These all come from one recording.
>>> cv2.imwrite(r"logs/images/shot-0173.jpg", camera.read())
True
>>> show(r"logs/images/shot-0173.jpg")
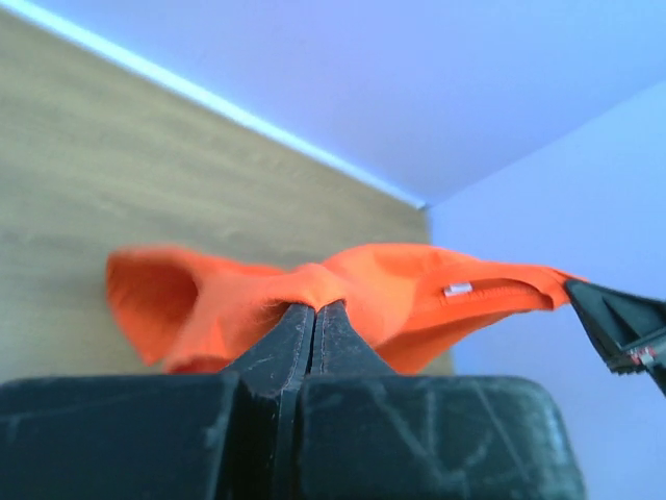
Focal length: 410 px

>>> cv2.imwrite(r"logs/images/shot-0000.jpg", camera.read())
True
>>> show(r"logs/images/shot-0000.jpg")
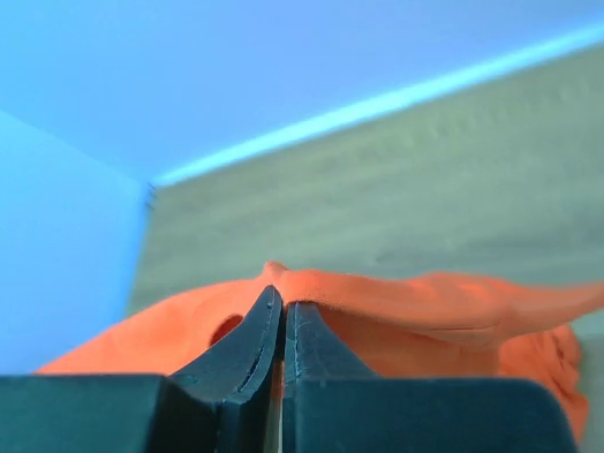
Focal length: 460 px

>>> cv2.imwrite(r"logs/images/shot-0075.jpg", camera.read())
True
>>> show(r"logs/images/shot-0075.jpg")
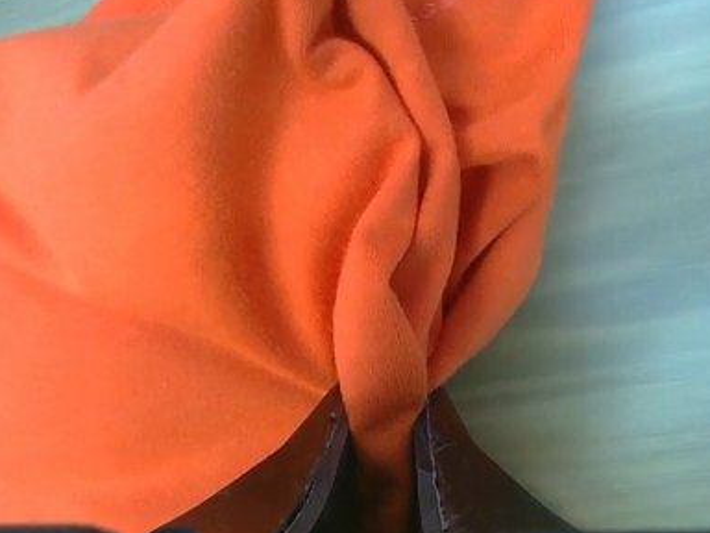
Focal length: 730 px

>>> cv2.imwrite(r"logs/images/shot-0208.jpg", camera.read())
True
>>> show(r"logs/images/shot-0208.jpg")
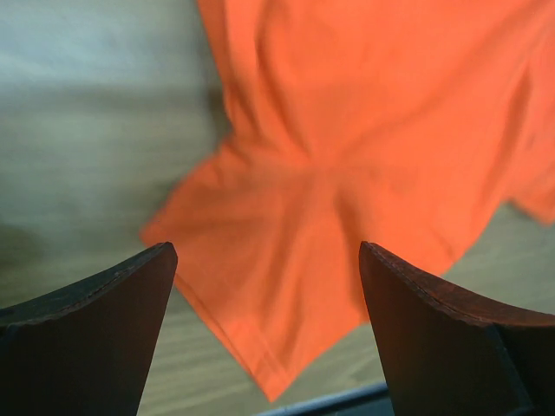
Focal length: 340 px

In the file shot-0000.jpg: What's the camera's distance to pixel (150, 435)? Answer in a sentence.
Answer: I'd say 1.2 inches.
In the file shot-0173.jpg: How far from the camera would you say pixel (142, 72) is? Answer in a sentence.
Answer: It's about 24.7 inches away.
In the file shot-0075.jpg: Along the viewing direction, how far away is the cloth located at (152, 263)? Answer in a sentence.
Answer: I'd say 5.3 inches.
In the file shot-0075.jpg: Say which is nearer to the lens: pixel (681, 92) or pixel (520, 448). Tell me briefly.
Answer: Pixel (681, 92).
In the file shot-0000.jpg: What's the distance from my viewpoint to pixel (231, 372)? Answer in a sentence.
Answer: The camera is 3.0 inches from pixel (231, 372).
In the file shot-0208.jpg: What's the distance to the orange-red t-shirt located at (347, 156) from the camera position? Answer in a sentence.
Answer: It's 8.1 inches away.
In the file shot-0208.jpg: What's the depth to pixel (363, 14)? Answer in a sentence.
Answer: It's roughly 7.2 inches from the lens.
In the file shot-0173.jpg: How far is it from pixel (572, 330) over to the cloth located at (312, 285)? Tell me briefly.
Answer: Roughly 31.6 inches in a straight line.
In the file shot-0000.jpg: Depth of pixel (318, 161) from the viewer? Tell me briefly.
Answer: 30.5 inches.
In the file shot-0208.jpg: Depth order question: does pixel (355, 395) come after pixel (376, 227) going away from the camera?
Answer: yes
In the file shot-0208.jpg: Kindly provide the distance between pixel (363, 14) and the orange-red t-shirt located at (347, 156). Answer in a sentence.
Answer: They're about 3.0 inches apart.
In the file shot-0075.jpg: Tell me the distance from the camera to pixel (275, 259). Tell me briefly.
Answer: Around 5.3 inches.
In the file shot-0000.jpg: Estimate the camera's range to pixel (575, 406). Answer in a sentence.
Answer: It's roughly 16.1 inches from the lens.
